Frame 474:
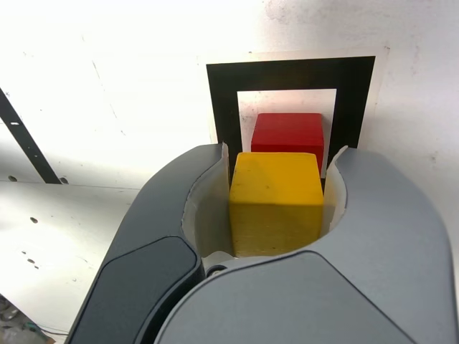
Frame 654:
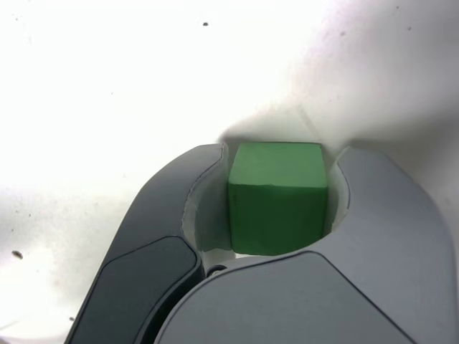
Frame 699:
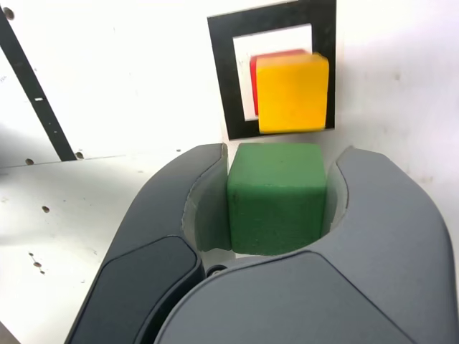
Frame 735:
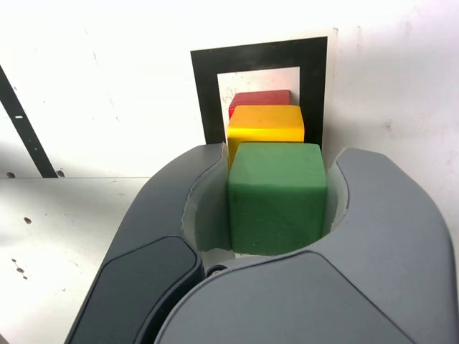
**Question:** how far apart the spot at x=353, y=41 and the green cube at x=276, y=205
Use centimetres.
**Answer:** 14.3 cm

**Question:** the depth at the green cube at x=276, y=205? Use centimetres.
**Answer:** 11.3 cm

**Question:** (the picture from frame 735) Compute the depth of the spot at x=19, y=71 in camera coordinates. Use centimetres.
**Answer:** 24.0 cm

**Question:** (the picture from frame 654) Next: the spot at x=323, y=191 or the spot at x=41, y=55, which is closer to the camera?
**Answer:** the spot at x=323, y=191

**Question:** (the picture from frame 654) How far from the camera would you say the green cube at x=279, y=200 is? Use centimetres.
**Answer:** 11.3 cm

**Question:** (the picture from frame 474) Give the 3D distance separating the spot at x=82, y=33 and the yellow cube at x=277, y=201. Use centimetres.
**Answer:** 16.5 cm

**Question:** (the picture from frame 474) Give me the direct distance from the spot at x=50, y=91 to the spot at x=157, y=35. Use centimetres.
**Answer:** 10.4 cm

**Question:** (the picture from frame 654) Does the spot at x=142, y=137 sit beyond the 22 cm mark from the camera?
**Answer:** nope

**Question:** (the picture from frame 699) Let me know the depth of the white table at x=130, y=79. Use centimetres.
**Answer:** 25.2 cm

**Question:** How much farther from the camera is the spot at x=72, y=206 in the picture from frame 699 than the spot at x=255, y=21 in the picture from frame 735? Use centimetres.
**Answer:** 14.8 cm

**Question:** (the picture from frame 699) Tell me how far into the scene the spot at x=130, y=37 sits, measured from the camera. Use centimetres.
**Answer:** 23.4 cm

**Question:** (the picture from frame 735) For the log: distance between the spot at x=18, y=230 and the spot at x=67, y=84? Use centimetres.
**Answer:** 23.3 cm

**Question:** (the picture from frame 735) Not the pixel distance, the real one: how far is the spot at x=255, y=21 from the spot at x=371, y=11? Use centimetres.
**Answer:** 7.4 cm

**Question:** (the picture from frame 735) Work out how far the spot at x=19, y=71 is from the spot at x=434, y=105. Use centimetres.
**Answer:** 33.4 cm

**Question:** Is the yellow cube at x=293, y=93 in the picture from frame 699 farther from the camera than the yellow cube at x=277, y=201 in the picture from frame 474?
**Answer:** yep

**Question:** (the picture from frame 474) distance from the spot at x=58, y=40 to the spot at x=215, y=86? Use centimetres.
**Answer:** 10.9 cm

